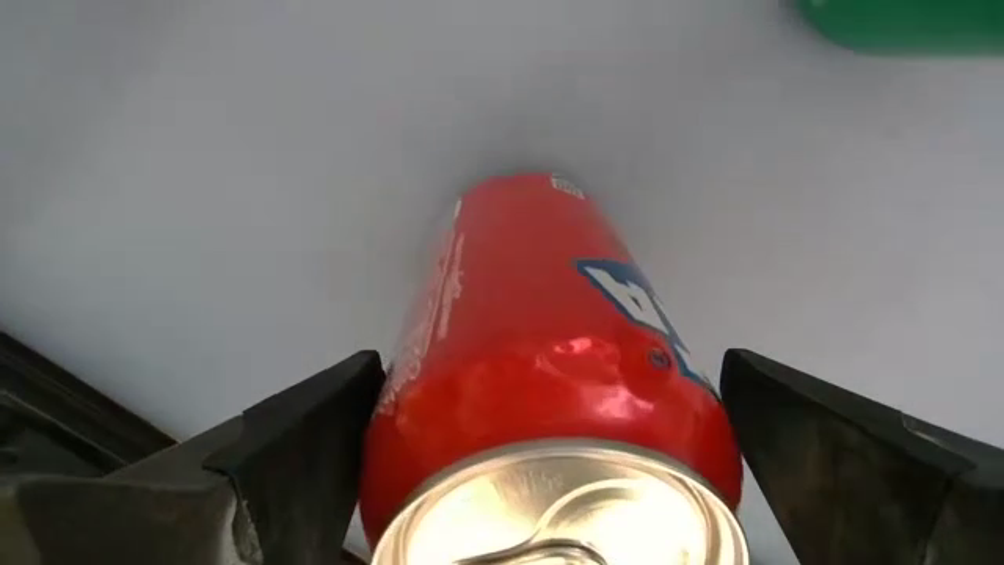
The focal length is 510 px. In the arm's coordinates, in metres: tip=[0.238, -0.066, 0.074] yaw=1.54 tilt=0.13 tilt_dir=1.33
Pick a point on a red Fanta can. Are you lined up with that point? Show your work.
Red Fanta can: pixel (548, 361)
Spot straight below the gripper: (553, 375)
Offset right in the image ≈ -0.008 m
Offset up in the image ≈ 0.021 m
Image right, in the arm's axes = (cos(yaw), sin(yaw)) = (cos(1.54), sin(1.54)) = (0.031, 1.000)
Image up, in the arm's axes = (-sin(yaw), cos(yaw)) = (-1.000, 0.031)
Move = offset right · image right + offset up · image up = -0.008 · (0.031, 1.000) + 0.021 · (-1.000, 0.031) = (-0.021, -0.007) m
Goal = tip + move = (0.238, -0.066) + (-0.021, -0.007) = (0.217, -0.073) m
Distance to move = √((-0.021)² + (-0.007)²) = 0.022 m
Lined up (within 0.02 m)? 0.022 ≥ 0.02, so no
